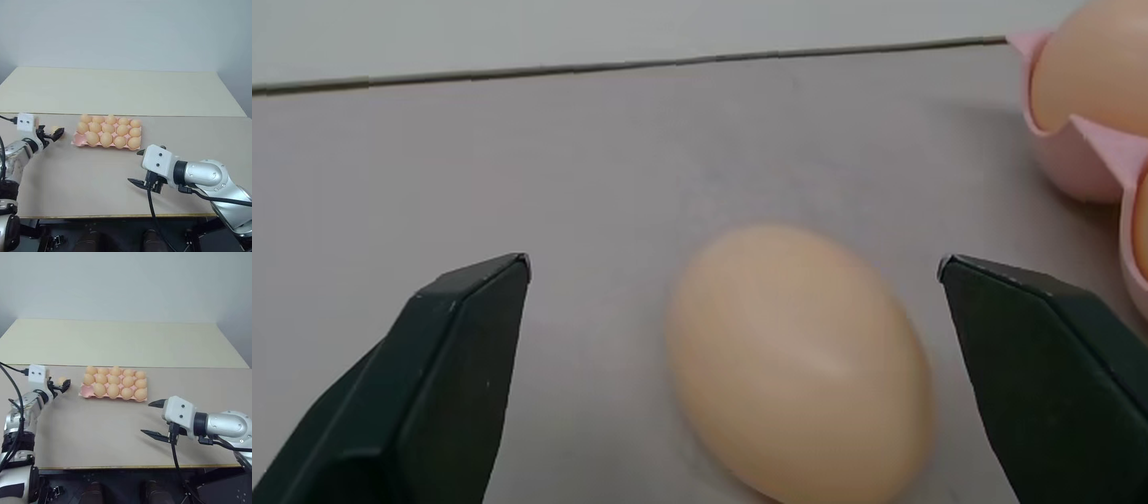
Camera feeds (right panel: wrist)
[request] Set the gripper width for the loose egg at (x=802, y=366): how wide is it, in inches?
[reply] Just about 1.5 inches.
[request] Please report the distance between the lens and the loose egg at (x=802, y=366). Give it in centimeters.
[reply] Close to 8.8 centimeters.
